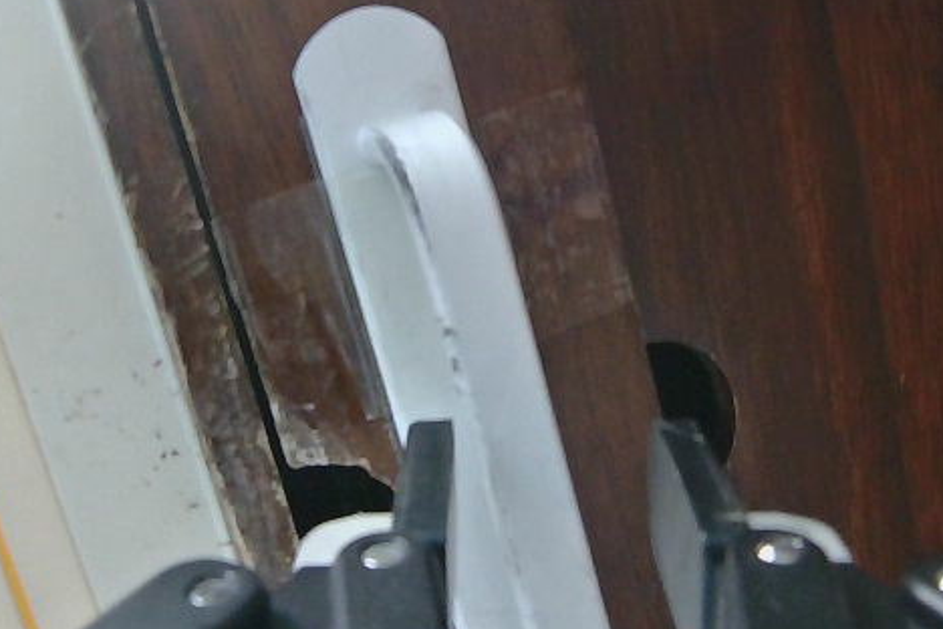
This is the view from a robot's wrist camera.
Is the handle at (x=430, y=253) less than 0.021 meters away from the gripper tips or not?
no
